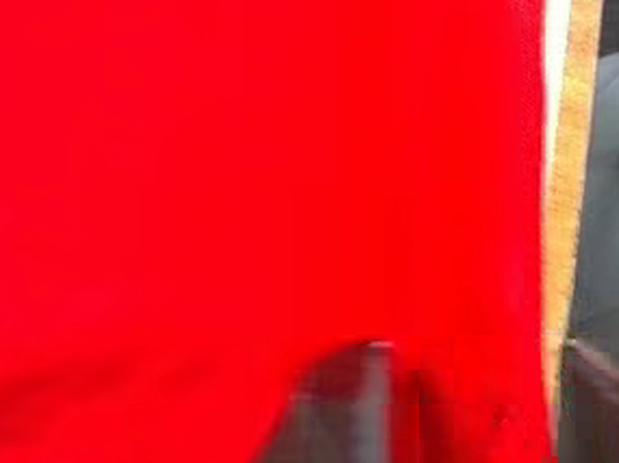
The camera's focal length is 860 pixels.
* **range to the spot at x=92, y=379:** 96 millimetres.
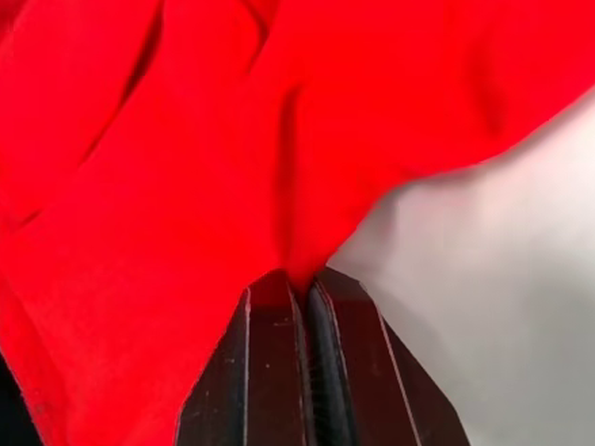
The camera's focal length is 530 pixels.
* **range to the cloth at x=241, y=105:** 109 millimetres.
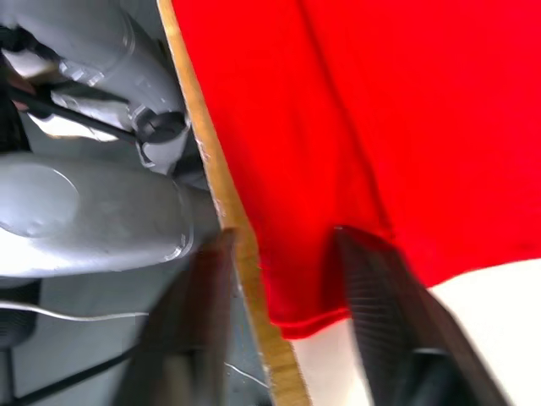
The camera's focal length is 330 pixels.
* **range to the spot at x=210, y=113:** 114 millimetres.
